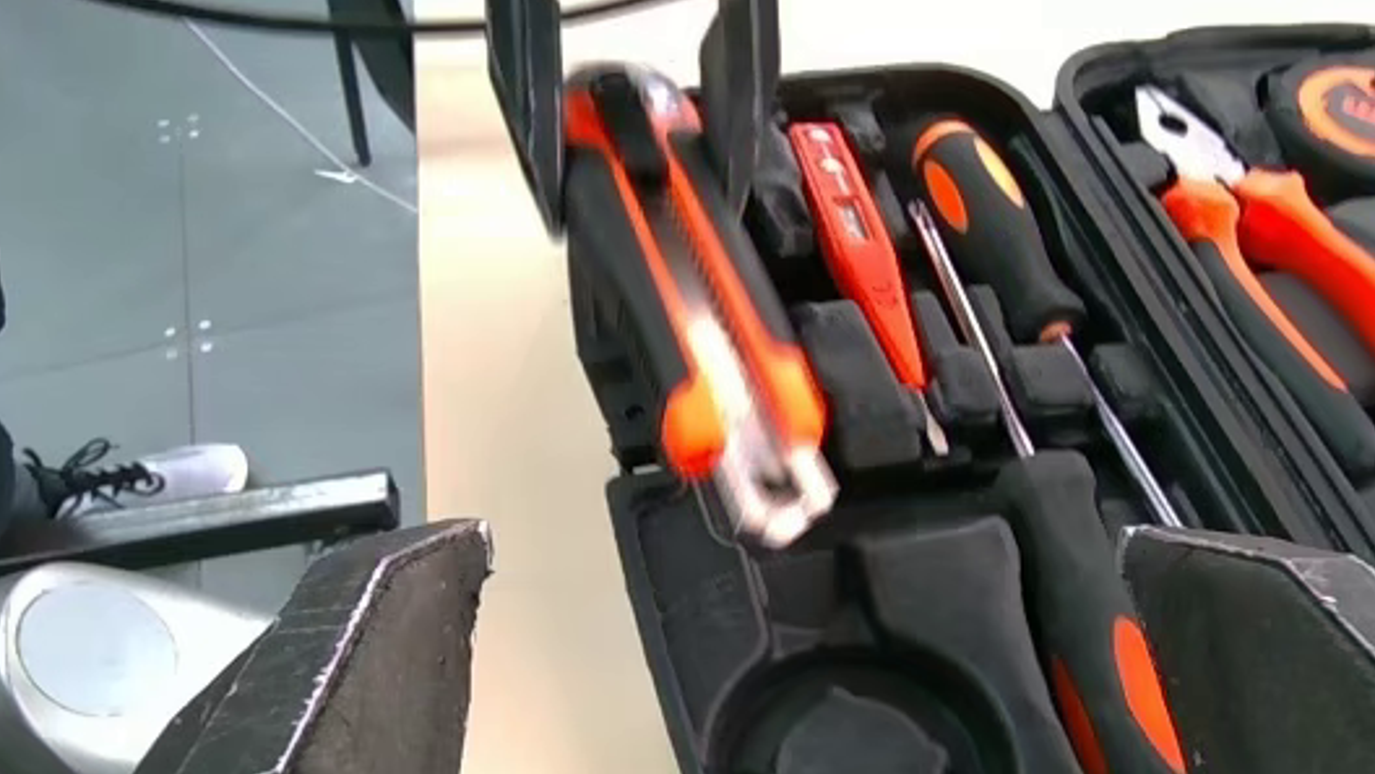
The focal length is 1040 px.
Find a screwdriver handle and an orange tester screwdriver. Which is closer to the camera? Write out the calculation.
Screwdriver handle: pixel (990, 228), depth ≈ 27.8 cm
Orange tester screwdriver: pixel (740, 431), depth ≈ 21.0 cm
Compare the depths: 21.0 < 27.8
Answer: orange tester screwdriver
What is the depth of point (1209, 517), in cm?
23.2
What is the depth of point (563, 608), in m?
0.24
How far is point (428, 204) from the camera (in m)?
0.32
